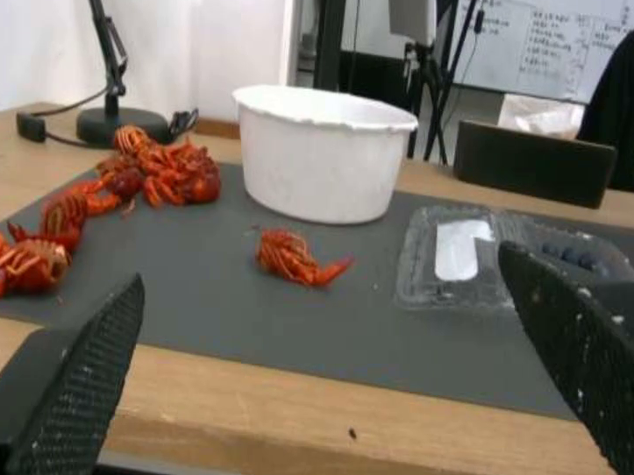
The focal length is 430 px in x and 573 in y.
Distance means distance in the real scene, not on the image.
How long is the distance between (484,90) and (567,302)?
105.19 inches

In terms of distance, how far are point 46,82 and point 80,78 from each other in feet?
0.23

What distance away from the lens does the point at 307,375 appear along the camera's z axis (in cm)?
26.7

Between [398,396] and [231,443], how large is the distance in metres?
0.10

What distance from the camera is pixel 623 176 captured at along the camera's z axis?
1754mm

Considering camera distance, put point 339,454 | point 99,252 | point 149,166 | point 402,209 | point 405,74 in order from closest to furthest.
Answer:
point 339,454 < point 99,252 < point 149,166 < point 402,209 < point 405,74

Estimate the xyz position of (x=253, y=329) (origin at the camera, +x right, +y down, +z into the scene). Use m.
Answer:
(-0.045, 0.048, 0.295)

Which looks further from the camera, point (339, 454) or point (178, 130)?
point (178, 130)

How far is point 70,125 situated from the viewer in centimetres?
68.1

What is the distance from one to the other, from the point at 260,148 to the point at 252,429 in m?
0.28

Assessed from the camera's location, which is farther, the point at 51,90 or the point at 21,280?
the point at 51,90

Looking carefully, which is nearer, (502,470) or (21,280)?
(502,470)

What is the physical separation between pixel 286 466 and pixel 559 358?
160 millimetres

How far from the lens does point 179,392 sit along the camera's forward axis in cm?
23.6

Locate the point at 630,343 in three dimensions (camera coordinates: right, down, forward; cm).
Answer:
(5.5, 1.4, 8.0)

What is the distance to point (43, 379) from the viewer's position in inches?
2.84

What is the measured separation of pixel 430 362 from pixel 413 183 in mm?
430

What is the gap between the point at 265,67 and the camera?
75.5 centimetres

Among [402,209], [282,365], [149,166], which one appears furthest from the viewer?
[402,209]

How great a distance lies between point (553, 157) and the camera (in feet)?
2.35

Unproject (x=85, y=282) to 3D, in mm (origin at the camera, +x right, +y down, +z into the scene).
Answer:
(-175, 26, 307)

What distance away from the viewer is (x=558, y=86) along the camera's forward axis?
99.36 inches

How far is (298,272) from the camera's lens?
0.36 m
